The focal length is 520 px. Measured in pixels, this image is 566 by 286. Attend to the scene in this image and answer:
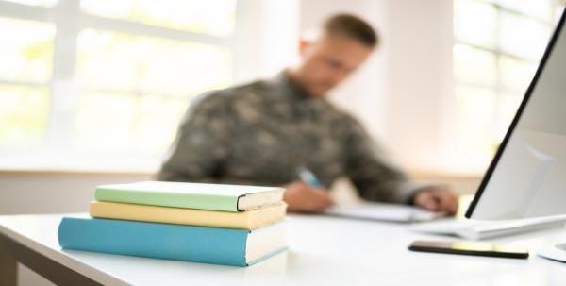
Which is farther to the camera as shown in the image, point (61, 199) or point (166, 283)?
point (61, 199)

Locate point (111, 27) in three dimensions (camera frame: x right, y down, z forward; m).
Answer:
(-0.69, -0.47, 2.10)

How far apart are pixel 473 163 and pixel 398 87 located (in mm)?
941

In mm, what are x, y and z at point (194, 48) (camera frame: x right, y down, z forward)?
(-401, -429, 2348)

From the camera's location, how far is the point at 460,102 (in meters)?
3.24

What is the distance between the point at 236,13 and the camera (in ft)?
8.14

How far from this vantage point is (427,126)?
113 inches

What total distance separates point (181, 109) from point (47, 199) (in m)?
0.76

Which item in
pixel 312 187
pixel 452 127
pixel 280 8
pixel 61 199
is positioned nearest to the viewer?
pixel 312 187

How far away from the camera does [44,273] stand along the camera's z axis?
28.4 inches

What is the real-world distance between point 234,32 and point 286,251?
1.87 metres

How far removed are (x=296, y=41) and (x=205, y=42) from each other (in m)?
0.42

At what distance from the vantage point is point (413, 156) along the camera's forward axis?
2.80m

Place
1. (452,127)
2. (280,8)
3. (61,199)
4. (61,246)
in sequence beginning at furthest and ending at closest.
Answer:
(452,127) > (280,8) > (61,199) > (61,246)

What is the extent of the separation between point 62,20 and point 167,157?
0.87 meters

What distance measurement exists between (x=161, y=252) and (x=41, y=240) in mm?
239

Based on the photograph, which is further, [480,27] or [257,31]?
[480,27]

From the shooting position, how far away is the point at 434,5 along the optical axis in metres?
2.94

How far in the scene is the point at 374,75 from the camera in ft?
8.85

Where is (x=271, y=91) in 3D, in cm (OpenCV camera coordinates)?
(-4, -19, 190)

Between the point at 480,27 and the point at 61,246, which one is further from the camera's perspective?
the point at 480,27

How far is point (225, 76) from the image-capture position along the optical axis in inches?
96.1

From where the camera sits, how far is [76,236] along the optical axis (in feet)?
2.22
